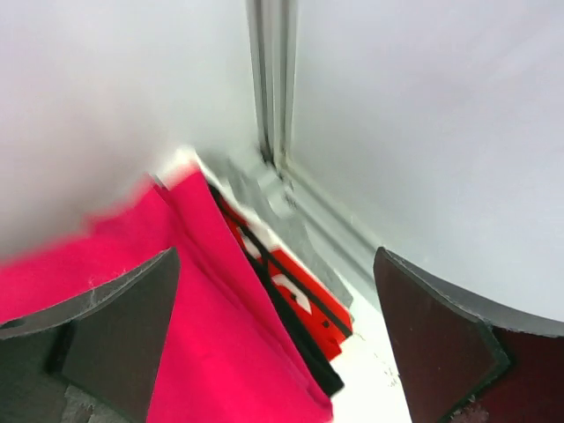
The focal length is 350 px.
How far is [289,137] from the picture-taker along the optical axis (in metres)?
0.42

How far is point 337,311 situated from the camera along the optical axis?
1.015 feet

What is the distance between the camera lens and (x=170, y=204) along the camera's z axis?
287 millimetres

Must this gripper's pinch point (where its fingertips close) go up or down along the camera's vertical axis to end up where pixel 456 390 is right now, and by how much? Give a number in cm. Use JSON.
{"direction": "down", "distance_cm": 2.3}

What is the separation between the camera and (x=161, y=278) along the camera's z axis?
0.419 ft

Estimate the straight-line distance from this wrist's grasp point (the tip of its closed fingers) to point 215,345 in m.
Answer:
0.14

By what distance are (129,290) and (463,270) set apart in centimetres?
30.4

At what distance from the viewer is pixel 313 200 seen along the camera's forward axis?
440mm

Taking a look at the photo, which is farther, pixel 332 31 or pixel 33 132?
pixel 332 31

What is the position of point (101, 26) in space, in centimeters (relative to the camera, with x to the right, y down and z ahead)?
(-11.1, -11.5, 21.2)

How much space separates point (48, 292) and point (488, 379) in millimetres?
271

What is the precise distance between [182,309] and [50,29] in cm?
19.8

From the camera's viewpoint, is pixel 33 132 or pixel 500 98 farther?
pixel 33 132

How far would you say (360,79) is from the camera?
262mm

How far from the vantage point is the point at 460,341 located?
80 millimetres

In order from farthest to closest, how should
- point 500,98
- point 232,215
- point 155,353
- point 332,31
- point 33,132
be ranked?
point 232,215 → point 332,31 → point 33,132 → point 500,98 → point 155,353

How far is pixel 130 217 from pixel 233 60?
6.52 inches

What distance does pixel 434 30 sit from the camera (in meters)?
0.19

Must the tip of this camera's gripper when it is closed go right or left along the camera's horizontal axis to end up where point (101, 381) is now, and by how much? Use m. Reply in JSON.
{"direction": "left", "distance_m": 0.043}

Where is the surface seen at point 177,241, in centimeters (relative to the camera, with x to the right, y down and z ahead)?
(-8.5, 2.4, 28.6)

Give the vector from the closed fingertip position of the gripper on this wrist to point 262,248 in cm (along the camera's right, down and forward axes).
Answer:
(-1.5, 1.3, 17.3)

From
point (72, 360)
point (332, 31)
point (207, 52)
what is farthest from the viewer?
point (207, 52)

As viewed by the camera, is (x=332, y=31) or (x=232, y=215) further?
(x=232, y=215)

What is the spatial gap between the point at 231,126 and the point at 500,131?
10.35 inches

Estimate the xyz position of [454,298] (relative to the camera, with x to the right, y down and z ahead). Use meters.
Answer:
(0.047, 0.023, 0.092)

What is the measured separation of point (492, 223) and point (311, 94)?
0.19 m

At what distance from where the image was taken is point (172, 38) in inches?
9.93
